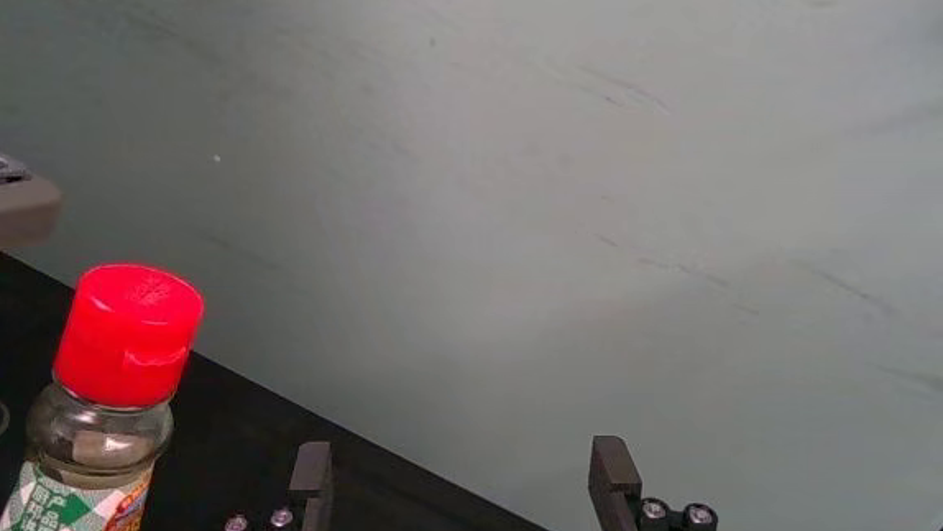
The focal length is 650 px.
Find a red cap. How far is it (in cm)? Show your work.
Position in the image: (133, 318)
Edge pixels: (108, 404), (149, 269)
Span in pixels = √((149 - 108)² + (404 - 269)²) = 141 px
Physical span ≈ 3.4 cm
Depth = focal length · physical span / span in pixels = 650 · 3.4 / 141 = 15.7 cm
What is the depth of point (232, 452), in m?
0.36
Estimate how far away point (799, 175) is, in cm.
61.9
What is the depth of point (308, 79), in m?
0.69
